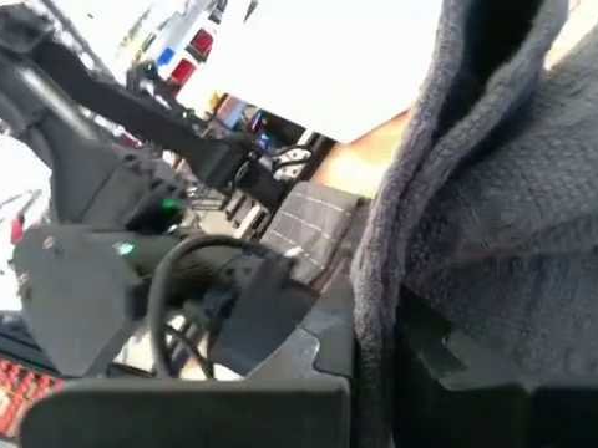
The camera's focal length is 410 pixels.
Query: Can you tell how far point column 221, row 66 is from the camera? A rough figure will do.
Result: About 19 inches from the camera.
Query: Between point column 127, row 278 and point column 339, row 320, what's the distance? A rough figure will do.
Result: Approximately 6 inches.
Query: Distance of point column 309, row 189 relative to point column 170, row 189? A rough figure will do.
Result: 12 inches
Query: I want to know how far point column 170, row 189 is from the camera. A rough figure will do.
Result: 11 inches or so.
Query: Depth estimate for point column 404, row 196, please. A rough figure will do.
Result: Looks like 3 inches.
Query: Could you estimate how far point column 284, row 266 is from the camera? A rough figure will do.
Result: Approximately 8 inches.
